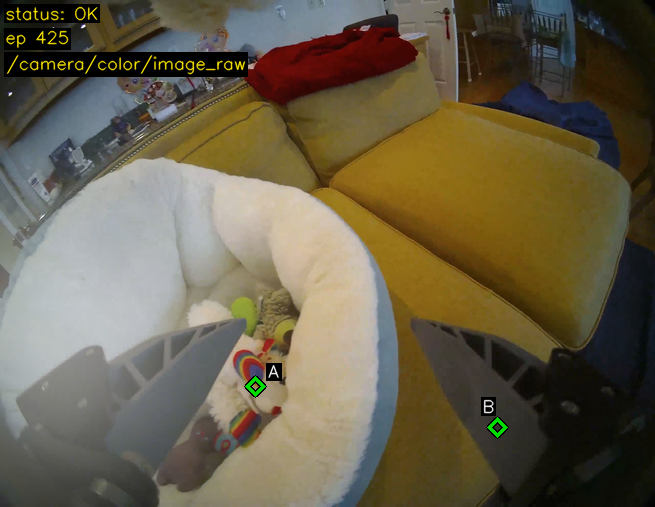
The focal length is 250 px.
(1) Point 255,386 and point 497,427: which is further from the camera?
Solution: point 255,386
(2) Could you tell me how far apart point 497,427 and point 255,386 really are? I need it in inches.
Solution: 7.7
